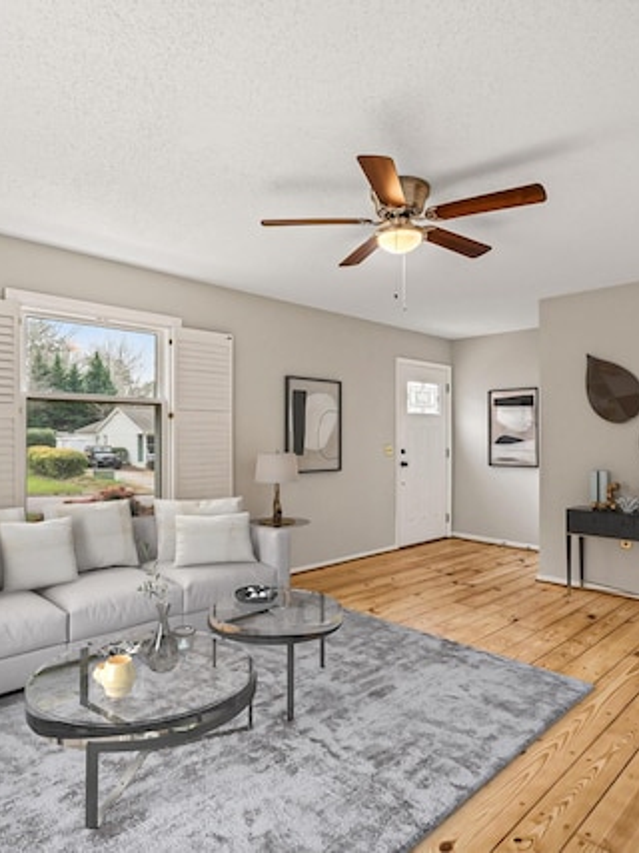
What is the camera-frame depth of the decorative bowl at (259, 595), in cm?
322.3
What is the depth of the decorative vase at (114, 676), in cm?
213.1
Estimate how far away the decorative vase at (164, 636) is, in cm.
248.6
